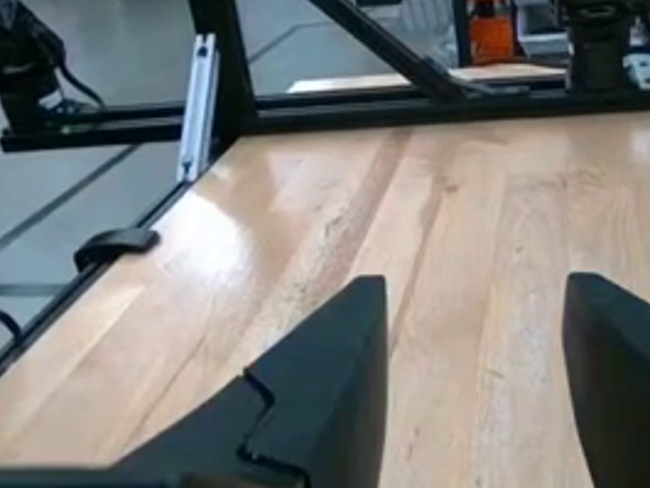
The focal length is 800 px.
proximity winner the spot at pixel <229, 192> vs the spot at pixel <508, 72>	the spot at pixel <229, 192>
the spot at pixel <143, 209> depth estimate	0.753 metres
further back: the spot at pixel <629, 170> or the spot at pixel <266, 435>	the spot at pixel <629, 170>
distance camera to the spot at pixel <278, 150>	0.761 metres
the spot at pixel <72, 320> z-depth	0.534 metres
true distance the spot at pixel <143, 209> to the spot at pixel <278, 150>	0.136 metres
